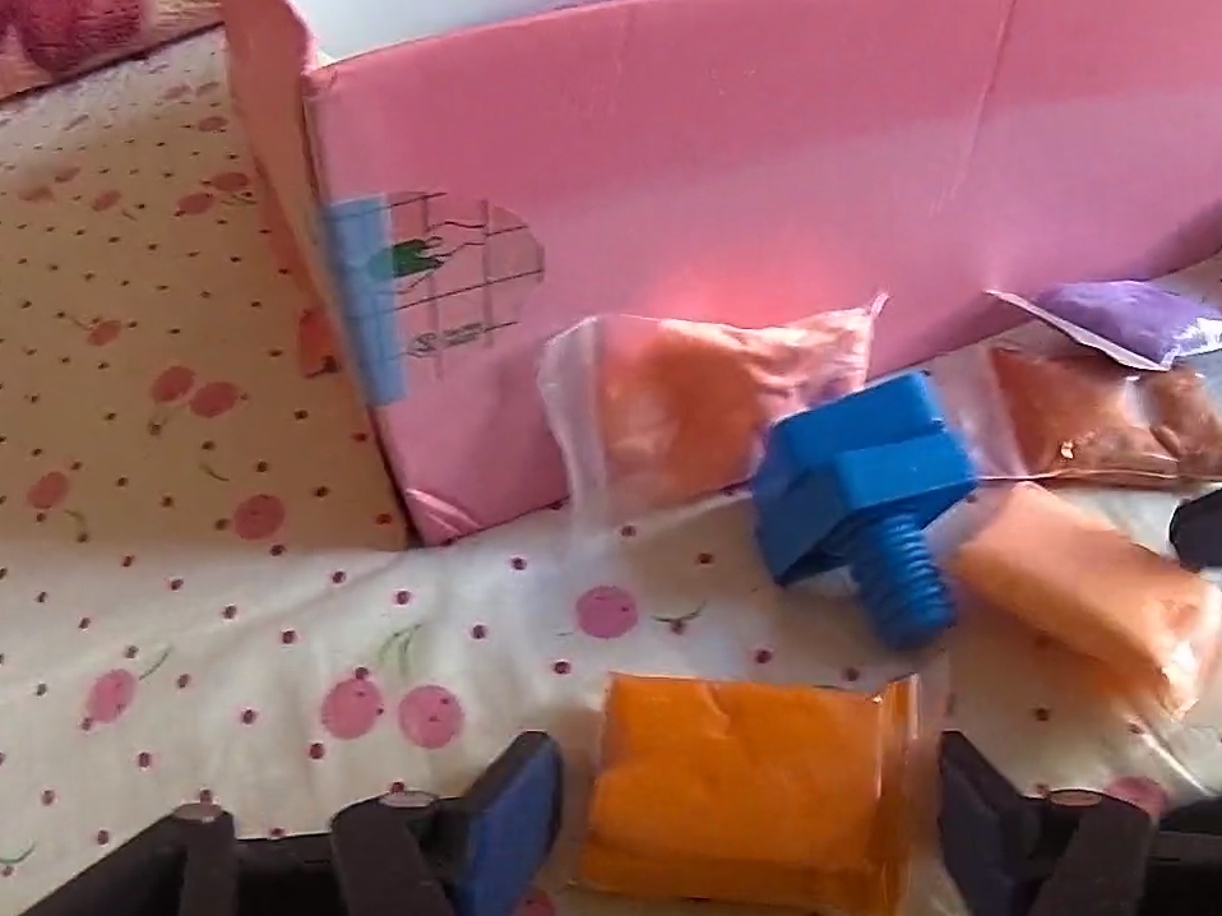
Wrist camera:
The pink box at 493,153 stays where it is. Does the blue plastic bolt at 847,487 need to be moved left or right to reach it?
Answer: Left.
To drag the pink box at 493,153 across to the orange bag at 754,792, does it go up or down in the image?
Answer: Down.
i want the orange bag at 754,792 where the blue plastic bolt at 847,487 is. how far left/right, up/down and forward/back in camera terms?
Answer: Right 17 millimeters, up 48 millimeters and forward 31 millimeters.
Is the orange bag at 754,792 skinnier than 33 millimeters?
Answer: No.
